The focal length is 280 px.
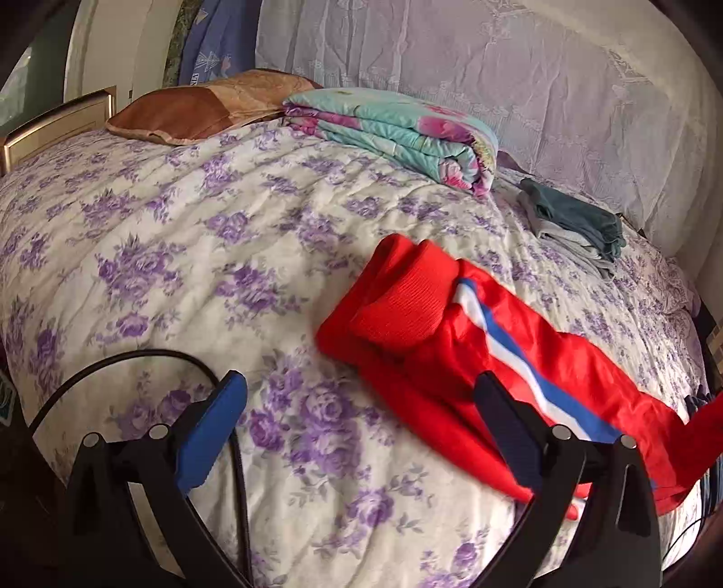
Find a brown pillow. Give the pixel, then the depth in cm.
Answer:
(198, 108), 35.5 cm

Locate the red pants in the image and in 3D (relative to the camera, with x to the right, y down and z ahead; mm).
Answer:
(452, 334), at (51, 21, 145)

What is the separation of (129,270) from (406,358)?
0.623 ft

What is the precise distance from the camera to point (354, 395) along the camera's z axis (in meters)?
0.137

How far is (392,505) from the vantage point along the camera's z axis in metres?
0.098

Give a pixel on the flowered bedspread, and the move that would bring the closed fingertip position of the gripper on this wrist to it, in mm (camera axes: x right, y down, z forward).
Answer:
(180,253), offset (-131, -67, 42)

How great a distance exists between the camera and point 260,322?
15.3 centimetres

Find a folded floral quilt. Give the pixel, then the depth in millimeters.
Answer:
(398, 135), 439 millimeters

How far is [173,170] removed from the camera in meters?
0.259

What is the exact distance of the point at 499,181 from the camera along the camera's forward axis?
0.622 m

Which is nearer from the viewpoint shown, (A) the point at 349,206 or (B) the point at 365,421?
(B) the point at 365,421

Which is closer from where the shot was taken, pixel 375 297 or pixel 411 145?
pixel 375 297

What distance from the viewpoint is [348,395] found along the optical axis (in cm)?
13.7

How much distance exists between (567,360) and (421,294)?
169mm

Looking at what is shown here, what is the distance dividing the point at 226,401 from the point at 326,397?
56mm

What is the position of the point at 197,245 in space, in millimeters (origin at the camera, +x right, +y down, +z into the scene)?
(-123, -39, 184)

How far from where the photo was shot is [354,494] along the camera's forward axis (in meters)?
0.099

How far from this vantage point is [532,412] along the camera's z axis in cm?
7.2

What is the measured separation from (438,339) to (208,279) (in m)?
0.147

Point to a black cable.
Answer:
(135, 354)

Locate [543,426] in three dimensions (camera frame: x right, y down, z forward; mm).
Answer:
(56, 39, 64)

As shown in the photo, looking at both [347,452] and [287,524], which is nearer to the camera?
[287,524]
